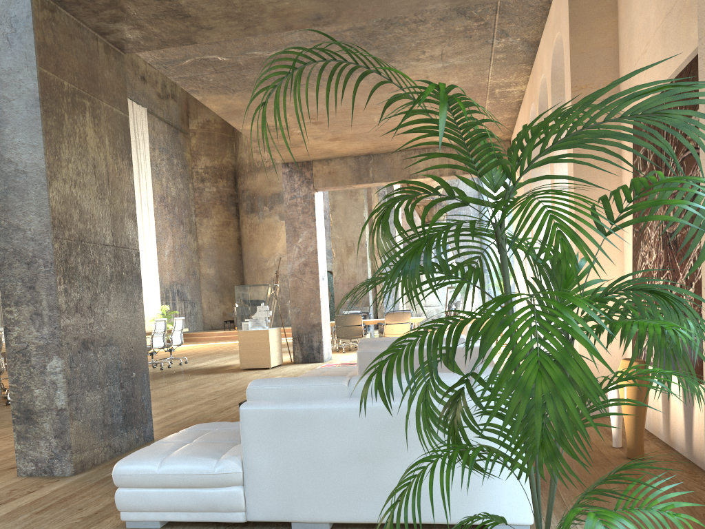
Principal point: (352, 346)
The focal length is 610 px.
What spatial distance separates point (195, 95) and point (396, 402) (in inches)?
253

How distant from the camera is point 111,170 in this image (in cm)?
479

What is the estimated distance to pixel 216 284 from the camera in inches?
1055

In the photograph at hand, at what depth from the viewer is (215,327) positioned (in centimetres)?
2682

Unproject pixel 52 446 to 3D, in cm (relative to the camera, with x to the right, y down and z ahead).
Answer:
(-208, 69, 419)

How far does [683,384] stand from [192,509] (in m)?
2.23

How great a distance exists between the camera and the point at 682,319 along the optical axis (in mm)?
1480

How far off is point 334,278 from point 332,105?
33.8ft

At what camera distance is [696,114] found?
148 cm

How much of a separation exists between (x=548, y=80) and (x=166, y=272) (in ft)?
64.3

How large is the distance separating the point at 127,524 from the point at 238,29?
3.76 m

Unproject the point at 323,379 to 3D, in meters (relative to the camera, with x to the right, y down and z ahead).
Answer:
(-0.14, 0.16, 2.98)

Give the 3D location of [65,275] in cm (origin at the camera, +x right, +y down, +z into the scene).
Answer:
(-199, -49, 418)

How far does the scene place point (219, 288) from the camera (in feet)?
88.2

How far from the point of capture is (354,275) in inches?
729

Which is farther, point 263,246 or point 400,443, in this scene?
point 263,246

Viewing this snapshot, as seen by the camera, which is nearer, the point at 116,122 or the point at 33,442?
the point at 33,442

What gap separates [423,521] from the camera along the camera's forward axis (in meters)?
2.79

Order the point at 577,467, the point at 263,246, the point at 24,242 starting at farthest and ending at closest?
the point at 263,246 > the point at 24,242 > the point at 577,467

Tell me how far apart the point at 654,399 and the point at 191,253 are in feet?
77.5

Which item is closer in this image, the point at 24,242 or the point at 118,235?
the point at 24,242

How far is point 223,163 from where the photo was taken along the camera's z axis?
2688cm

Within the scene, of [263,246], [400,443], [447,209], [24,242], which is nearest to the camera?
[447,209]
